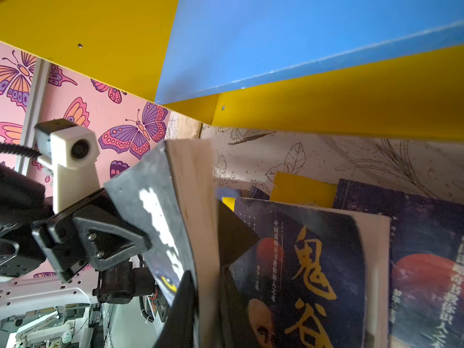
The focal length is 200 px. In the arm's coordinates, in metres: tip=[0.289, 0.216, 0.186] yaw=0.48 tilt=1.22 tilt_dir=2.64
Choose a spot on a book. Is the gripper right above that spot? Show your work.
Book: pixel (304, 282)
Spot straight below the gripper: (317, 274)
Offset right in the picture ~ -0.013 m
Offset up in the picture ~ -0.005 m
Picture right, in the arm's axes = (cos(yaw), sin(yaw)) = (cos(0.48), sin(0.48)) = (0.887, 0.462)
Picture up, in the arm's axes = (-sin(yaw), cos(yaw)) = (-0.462, 0.887)
Move = offset right * picture right + offset up * picture up = -0.013 * (0.887, 0.462) + (-0.005) * (-0.462, 0.887) = (-0.009, -0.010) m
Goal = tip + move = (0.289, 0.216) + (-0.009, -0.010) = (0.280, 0.206) m
Length of the move = sqrt((-0.009)**2 + (-0.010)**2) = 0.013 m
Lined up (within 0.02 m)? 0.013 < 0.02, so yes
